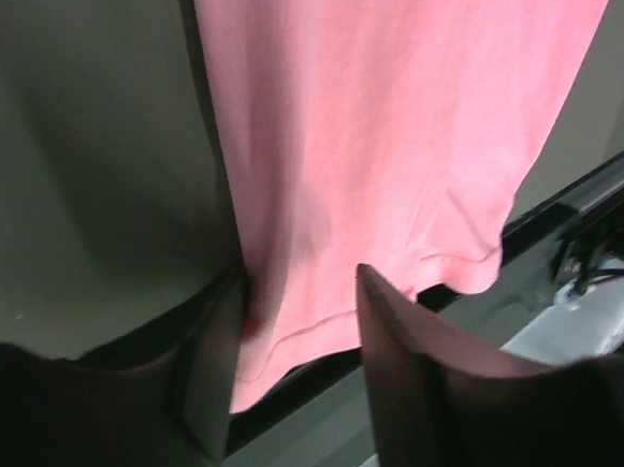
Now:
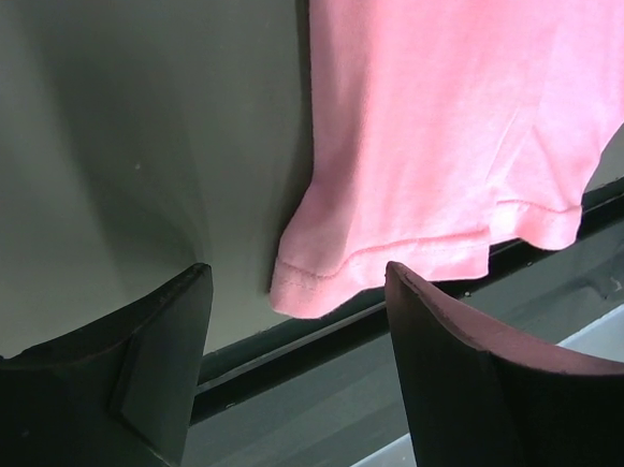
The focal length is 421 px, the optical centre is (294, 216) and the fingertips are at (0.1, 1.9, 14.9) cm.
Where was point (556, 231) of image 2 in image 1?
[478, 278]
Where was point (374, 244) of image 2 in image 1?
[299, 328]
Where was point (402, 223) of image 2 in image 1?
[325, 303]
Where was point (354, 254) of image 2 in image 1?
[280, 342]
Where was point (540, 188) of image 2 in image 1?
[459, 243]
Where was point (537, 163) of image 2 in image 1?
[454, 222]
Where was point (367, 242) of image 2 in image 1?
[292, 327]
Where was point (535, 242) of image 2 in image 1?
[459, 288]
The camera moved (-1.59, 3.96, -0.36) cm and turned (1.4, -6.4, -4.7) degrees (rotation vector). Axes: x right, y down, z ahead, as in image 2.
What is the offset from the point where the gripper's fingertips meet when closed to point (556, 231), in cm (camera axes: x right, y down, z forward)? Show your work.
Match in image 1: (478, 278)
Lens distortion: small
Without the rotation = (478, 278) rotated by (-1.4, 6.4, 4.7) degrees = (531, 310)
Parallax in y = 310 - 231 = 79 px
Pixels from centre = 310 - 216 = 94 px
Depth = (focal length · move down - pixels from centre · move ahead) / parallax = (421 · 3.96 - 94 · (-0.36)) / 79 = (1667.16 - (-33.84)) / 79 = 1701 / 79 = 21.5 cm
Right of the camera ≈ 13.6 cm
Down from the camera ≈ 0.8 cm
Offset = (right, down, depth) - fingertips = (13.6, 0.8, 21.5) - (0.1, 1.9, 14.9) = (13.5, -1.1, 6.6) cm
Between the fingers? no
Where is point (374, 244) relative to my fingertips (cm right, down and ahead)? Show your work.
Match in image 1: (299, 328)
Lens distortion: small
Without the rotation = (299, 328) rotated by (-1.4, 6.4, 4.7) degrees = (337, 342)
Parallax in y = 342 - 244 = 98 px
Pixels from centre = 342 - 216 = 126 px
Depth = (focal length · move down - pixels from centre · move ahead) / parallax = (421 · 3.96 - 126 · (-0.36)) / 98 = (1667.16 - (-45.36)) / 98 = 1712.52 / 98 = 17.5 cm
Right of the camera = (x - centre x) · depth / focal length = (374 - 294) · 17.5 / 421 = 3.3 cm
Down from the camera = (y - centre y) · depth / focal length = (244 - 216) · 17.5 / 421 = 1.2 cm
Offset = (right, down, depth) - fingertips = (3.3, 1.2, 17.5) - (0.1, 1.9, 14.9) = (3.2, -0.7, 2.6) cm
Between the fingers? no
